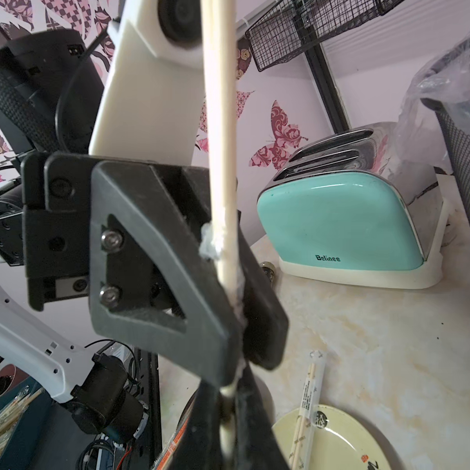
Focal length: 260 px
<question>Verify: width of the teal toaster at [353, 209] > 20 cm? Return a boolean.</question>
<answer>True</answer>
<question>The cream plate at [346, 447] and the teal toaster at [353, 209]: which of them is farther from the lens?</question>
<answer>The teal toaster.</answer>
